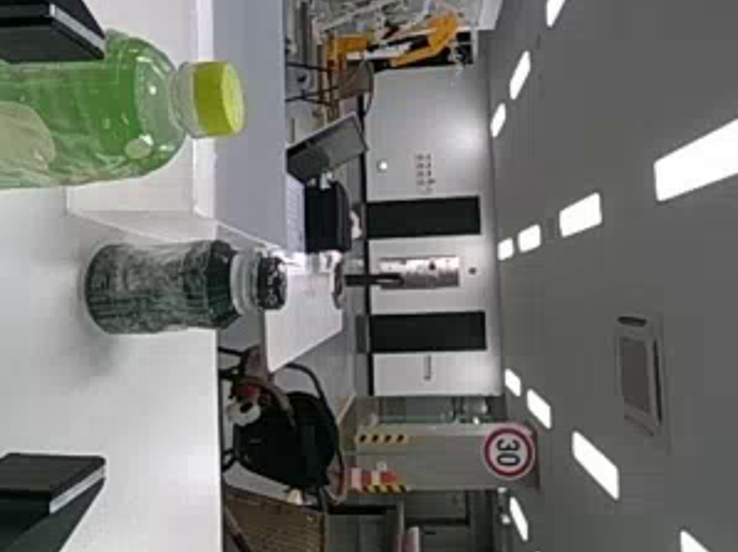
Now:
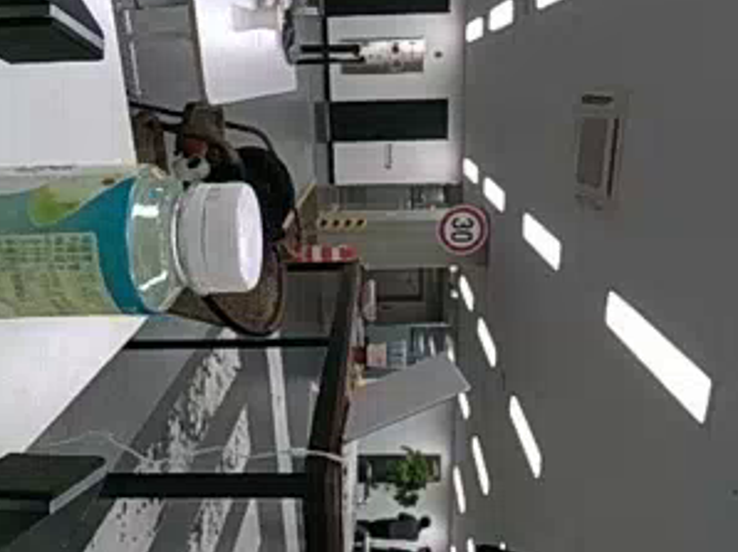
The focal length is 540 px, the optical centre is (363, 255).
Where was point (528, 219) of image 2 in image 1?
[579, 438]
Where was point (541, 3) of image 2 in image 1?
[565, 231]
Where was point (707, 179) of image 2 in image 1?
out of view
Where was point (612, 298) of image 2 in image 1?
[687, 541]
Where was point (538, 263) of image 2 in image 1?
[597, 491]
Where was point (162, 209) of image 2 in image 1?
out of view
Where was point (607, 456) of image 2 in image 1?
out of view
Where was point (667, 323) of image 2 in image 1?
out of view
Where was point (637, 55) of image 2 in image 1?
[665, 283]
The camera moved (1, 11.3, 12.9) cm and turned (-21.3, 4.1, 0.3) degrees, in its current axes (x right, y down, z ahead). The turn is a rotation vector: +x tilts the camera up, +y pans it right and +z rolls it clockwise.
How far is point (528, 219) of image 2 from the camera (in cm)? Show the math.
Match in image 1: (579, 438)
Lens distortion: small
With the camera's turn undone = (579, 438) rotated by (21.3, -4.1, -0.3) degrees = (526, 228)
Disparity in y = 228 - 219 = 9 px, too small to triangulate
Depth ≈ 572.4 cm
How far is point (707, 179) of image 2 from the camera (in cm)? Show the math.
Match in image 1: out of view, so can't triangulate
Depth ≈ 271.2 cm
